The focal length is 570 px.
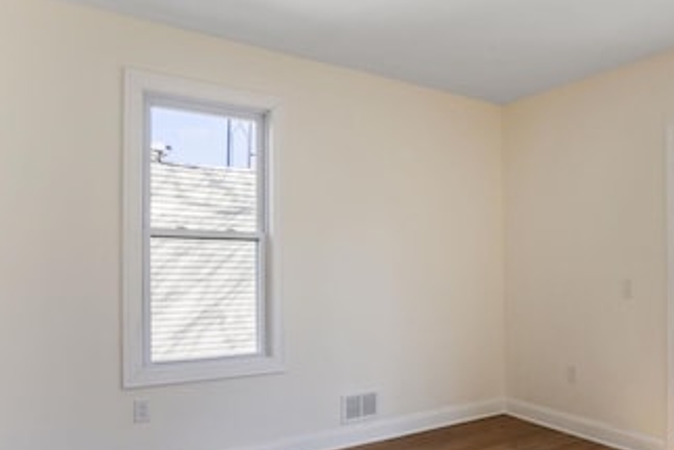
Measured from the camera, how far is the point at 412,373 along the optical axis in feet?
13.7

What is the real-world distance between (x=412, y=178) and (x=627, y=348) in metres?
1.99

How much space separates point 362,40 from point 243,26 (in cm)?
68

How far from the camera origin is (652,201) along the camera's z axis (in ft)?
11.1

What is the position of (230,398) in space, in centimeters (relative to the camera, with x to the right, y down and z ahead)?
(-61, 107, 356)

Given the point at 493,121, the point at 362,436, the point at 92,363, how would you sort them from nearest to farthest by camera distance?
the point at 92,363 < the point at 362,436 < the point at 493,121

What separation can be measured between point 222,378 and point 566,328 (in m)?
2.44

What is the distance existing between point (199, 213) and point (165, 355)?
2.81ft

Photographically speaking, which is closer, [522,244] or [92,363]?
[92,363]

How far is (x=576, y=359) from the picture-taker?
3.89 m

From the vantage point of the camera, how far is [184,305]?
11.7 ft

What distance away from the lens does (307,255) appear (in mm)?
3882

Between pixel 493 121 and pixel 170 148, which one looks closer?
pixel 170 148

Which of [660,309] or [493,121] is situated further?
[493,121]

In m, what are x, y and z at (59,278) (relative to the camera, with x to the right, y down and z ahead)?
(-1.37, 0.29, 3.25)

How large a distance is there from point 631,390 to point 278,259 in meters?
2.50

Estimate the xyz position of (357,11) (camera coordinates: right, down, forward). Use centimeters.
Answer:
(14, -114, 321)

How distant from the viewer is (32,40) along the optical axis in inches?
130

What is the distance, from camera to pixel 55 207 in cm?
327

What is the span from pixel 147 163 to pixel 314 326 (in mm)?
1394

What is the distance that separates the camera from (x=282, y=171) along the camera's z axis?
3.83m

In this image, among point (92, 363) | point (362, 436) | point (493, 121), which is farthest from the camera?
point (493, 121)

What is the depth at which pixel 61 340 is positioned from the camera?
3220 mm
